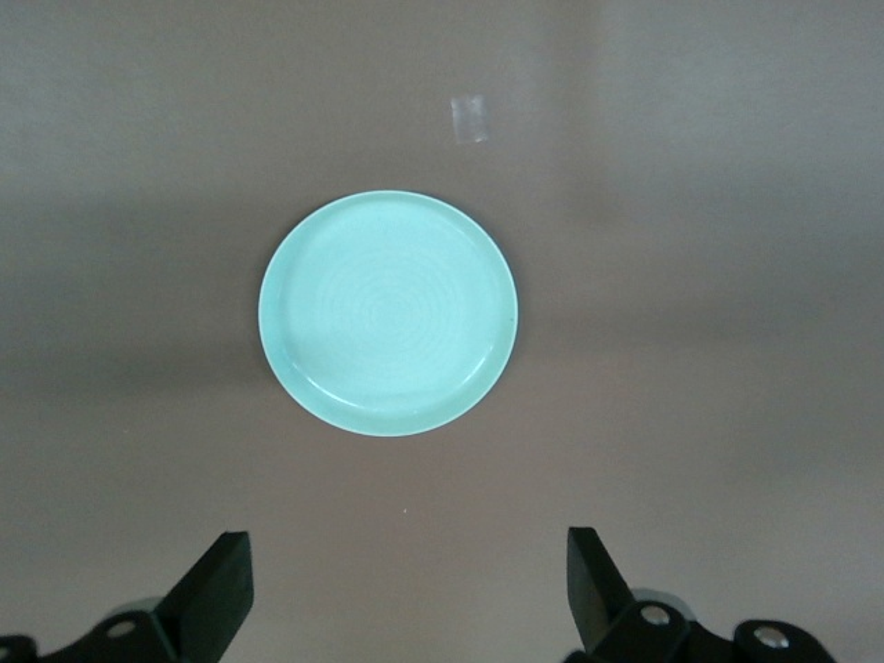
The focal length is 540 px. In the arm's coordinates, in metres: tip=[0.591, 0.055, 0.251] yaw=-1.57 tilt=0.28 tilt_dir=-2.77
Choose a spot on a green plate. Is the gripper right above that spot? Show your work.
Green plate: at (388, 310)
Going straight down, the gripper lands at: (396, 308)
Gap right in the picture ≈ -0.006 m
Gap up in the picture ≈ 0.000 m
Picture right, in the arm's axes = (cos(yaw), sin(yaw)) = (cos(-1.57), sin(-1.57)) = (0.001, -1.000)
Picture up, in the arm's axes = (-sin(yaw), cos(yaw)) = (1.000, 0.001)
Move = gap right × picture right + gap up × picture up = -0.006 × (0.001, -1.000) + 0.000 × (1.000, 0.001) = (0.000, 0.006) m
New position = tip + move = (0.591, 0.055) + (0.000, 0.006) = (0.591, 0.061) m
Length of the move = √(0.000² + 0.006²) = 0.006 m
Lined up (within 0.02 m)? 0.006 < 0.02, so yes
